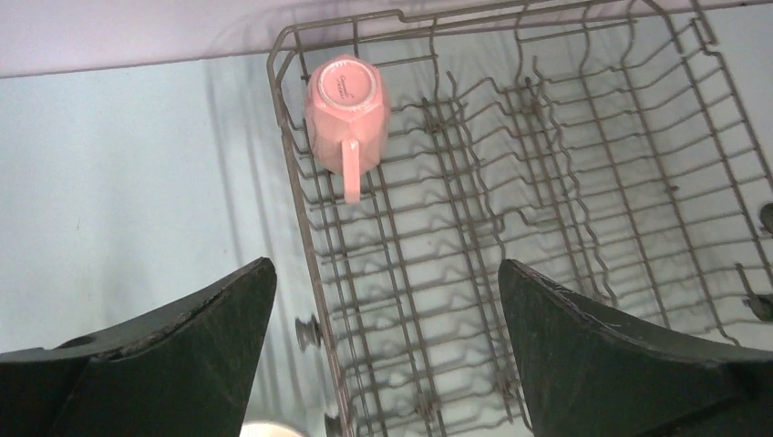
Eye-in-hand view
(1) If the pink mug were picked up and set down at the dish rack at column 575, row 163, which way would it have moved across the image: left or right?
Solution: Right.
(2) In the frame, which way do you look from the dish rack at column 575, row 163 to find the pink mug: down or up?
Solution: Up.
